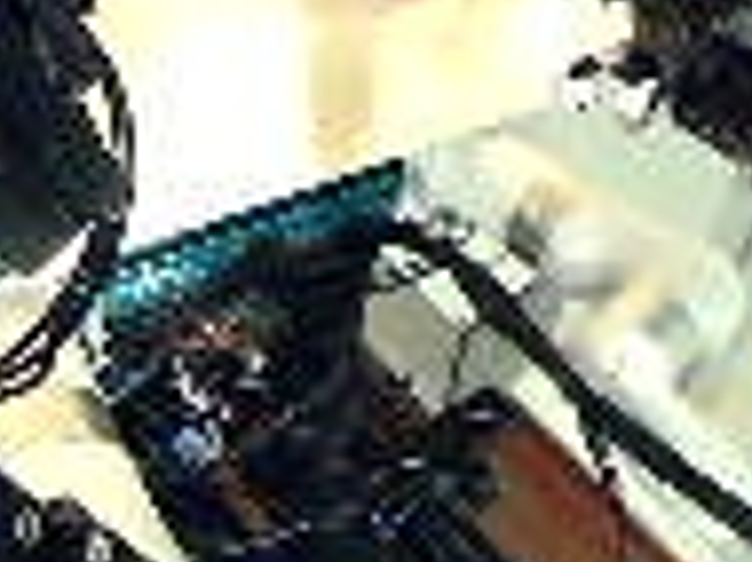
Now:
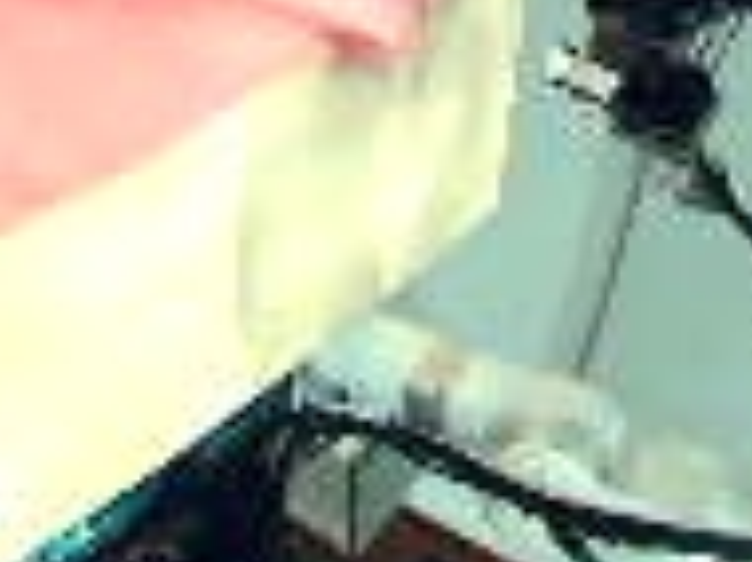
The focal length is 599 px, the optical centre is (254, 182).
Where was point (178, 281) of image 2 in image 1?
[271, 1]
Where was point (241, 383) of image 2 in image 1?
[333, 150]
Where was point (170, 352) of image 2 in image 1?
[255, 81]
